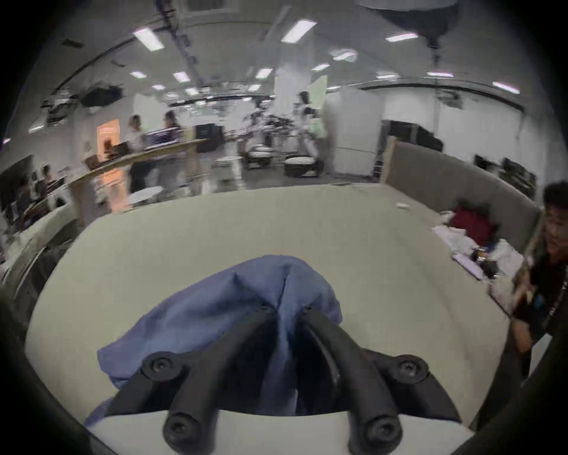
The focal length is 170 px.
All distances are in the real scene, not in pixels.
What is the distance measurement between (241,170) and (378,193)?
2.985 metres

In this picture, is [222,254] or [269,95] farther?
[269,95]

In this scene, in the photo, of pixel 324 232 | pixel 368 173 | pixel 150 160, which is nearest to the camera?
pixel 324 232

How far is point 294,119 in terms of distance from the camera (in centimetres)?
228.7

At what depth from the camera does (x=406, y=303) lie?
0.285 m

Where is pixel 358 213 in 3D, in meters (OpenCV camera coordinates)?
(0.303, -0.059, 0.646)

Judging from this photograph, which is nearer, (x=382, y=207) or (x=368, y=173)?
(x=382, y=207)

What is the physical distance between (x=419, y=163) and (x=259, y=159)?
9.726 feet

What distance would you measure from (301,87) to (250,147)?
3.311 metres

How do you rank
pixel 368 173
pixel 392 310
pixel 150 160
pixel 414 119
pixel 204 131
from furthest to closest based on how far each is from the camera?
pixel 204 131, pixel 414 119, pixel 368 173, pixel 150 160, pixel 392 310

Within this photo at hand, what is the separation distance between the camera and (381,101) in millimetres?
2281

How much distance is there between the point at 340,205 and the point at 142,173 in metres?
2.386

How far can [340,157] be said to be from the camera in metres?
2.871

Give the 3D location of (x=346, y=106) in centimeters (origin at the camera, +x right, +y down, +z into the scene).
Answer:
(109.0, -214.6, 233.7)

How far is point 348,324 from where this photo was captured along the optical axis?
0.855 feet

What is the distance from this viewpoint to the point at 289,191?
32.62 inches

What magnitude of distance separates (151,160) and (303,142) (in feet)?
7.991

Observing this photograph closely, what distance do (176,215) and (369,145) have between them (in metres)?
3.416

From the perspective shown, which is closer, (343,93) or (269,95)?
(343,93)

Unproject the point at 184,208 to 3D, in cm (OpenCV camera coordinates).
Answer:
(-43.1, -8.5, 64.2)

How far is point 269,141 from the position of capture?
3532 millimetres

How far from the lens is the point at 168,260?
377 mm

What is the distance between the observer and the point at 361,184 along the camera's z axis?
1035mm
